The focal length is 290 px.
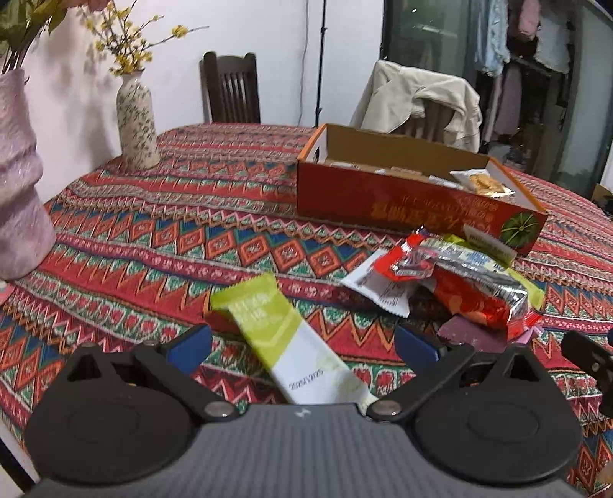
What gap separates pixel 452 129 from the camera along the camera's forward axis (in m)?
1.049

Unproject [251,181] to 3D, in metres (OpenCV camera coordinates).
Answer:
(-0.078, -0.111, 0.418)

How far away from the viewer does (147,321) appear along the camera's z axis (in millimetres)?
203

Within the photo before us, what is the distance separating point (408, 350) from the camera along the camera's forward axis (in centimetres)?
11.5

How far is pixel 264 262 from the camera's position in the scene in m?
0.273

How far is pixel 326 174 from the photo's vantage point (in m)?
0.304

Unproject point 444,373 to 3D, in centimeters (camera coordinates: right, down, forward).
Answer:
(4.2, 3.5, 7.2)

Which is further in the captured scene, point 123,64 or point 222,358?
point 123,64

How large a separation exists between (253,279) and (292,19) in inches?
67.64

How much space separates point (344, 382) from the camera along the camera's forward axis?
161 mm

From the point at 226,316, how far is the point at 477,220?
29.3 centimetres

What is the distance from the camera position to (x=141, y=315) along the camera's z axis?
207 mm

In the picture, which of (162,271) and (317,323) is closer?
(317,323)

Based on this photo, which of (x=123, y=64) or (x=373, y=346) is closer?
(x=373, y=346)

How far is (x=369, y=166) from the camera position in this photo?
502mm

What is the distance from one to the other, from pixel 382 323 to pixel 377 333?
0.011 meters

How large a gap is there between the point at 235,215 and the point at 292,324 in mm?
191

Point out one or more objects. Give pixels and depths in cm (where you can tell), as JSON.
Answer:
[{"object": "flowered vase", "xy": [136, 126], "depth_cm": 41.0}, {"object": "patterned cloth", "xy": [192, 238], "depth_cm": 29.9}, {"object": "orange cardboard box", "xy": [414, 209], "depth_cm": 30.7}, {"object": "pink vase", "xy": [19, 207]}]
